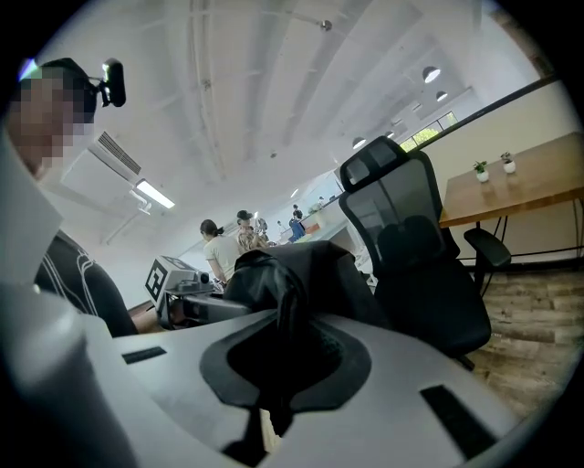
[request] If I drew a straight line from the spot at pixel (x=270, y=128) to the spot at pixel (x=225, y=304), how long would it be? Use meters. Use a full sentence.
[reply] The distance separating the spot at pixel (x=270, y=128) and the spot at pixel (x=225, y=304) is roughly 3.87 meters.
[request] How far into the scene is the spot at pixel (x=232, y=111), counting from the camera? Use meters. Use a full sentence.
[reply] The camera is separated from the spot at pixel (x=232, y=111) by 1.93 meters.
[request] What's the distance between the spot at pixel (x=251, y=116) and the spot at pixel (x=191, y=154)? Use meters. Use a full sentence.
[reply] Taking depth into account, the spot at pixel (x=251, y=116) and the spot at pixel (x=191, y=154) are 1.47 meters apart.
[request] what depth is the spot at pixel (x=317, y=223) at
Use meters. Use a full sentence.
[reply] The depth of the spot at pixel (x=317, y=223) is 2.04 meters.
